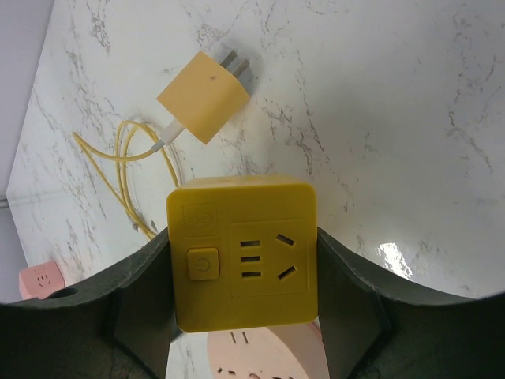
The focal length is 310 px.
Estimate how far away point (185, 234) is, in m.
0.117
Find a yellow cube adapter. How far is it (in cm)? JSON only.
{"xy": [242, 232], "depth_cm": 11.8}
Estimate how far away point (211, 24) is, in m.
0.213
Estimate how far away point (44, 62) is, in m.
0.446
